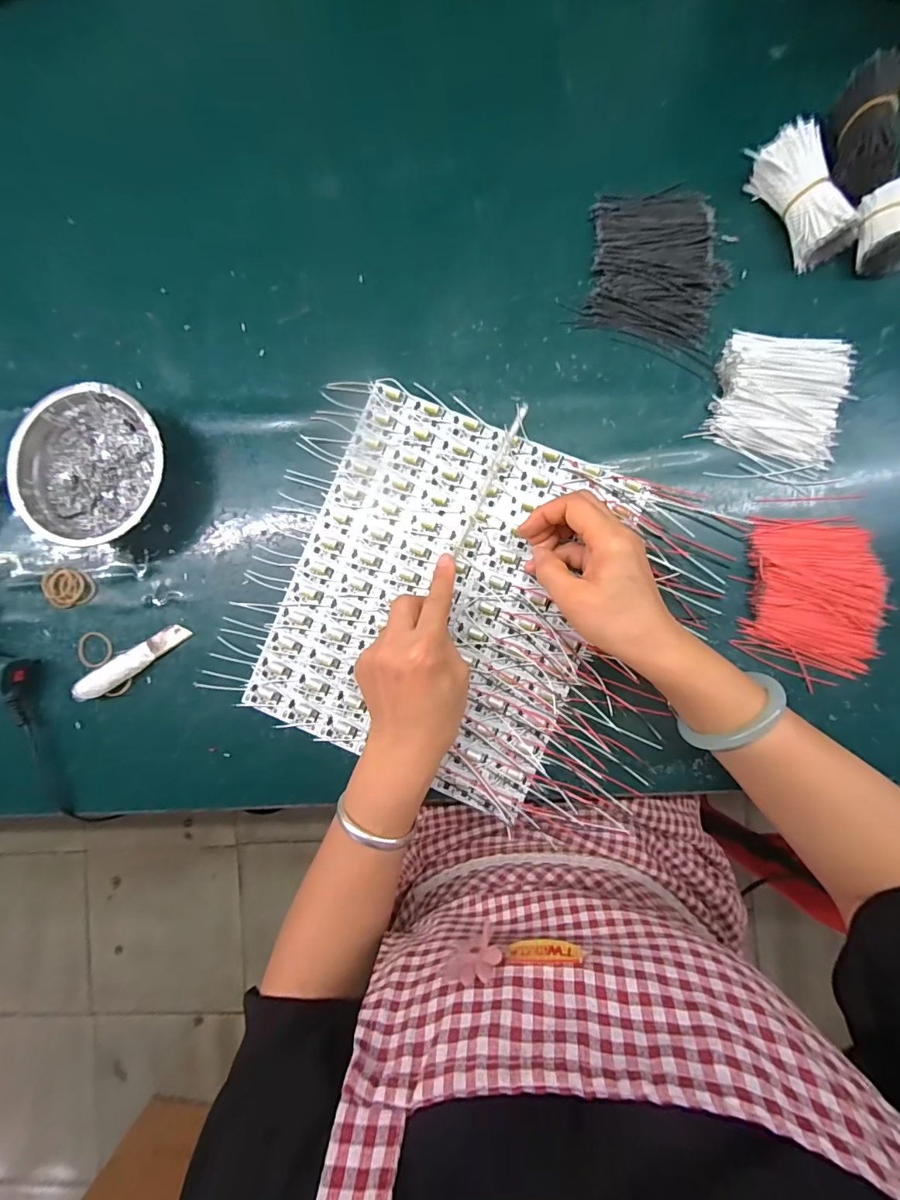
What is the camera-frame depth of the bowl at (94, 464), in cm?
36.9
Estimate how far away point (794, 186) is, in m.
0.324
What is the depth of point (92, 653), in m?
0.387
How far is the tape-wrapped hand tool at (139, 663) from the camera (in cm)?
37.9
